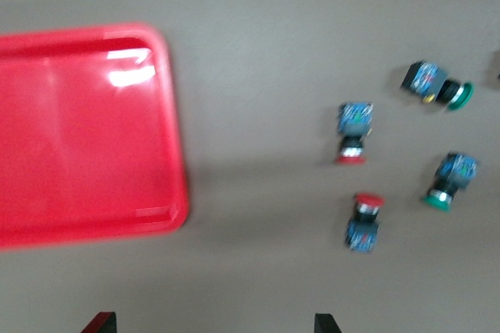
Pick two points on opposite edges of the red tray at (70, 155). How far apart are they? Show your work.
Physical size ≈ 26.4 cm
Opposite edges: (55, 31), (74, 239)
Size in the image = √((74 - 55)² + (239 - 31)²) = 209 px
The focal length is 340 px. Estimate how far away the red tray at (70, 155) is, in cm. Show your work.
Distance = focal length · physical size / size in the image = 340 · 26.4 / 209 = 42.9 cm
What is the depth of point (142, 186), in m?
0.472
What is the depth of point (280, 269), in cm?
51.0
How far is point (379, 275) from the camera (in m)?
0.519
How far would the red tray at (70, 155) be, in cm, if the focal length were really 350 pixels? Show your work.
Distance = focal length · physical size / size in the image = 350 · 26.4 / 209 = 44.2 cm
